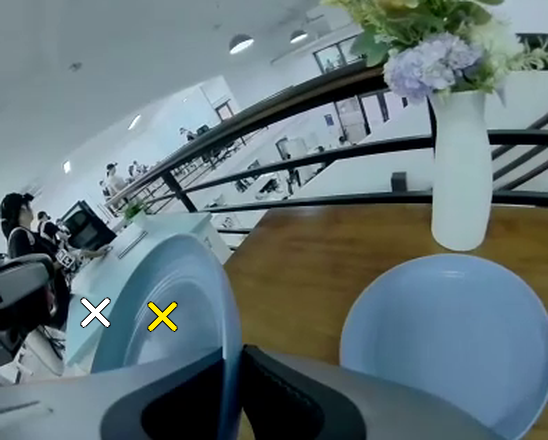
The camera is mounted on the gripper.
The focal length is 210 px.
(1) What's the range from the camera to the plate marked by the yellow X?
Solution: 15.4 cm
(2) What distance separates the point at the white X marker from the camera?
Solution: 59.6 cm
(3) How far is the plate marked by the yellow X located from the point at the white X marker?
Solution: 79.2 cm
